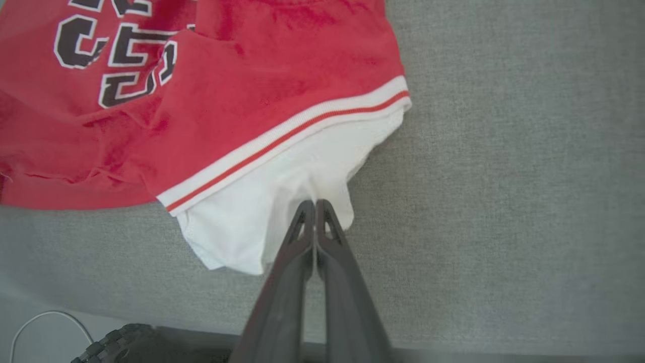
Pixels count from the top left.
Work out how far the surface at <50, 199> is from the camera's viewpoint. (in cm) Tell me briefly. The depth of the surface at <50, 199> is 18.5 cm.
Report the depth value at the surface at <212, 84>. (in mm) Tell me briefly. The z-distance from the camera to the surface at <212, 84> is 155 mm.
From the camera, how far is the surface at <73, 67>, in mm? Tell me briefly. The distance from the camera to the surface at <73, 67> is 170 mm.
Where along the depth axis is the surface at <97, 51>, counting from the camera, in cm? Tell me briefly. The estimated depth of the surface at <97, 51> from the camera is 17.4 cm.
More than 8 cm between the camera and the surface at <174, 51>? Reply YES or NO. YES
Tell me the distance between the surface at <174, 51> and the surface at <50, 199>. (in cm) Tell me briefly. The distance separating the surface at <174, 51> and the surface at <50, 199> is roughly 15.7 cm.
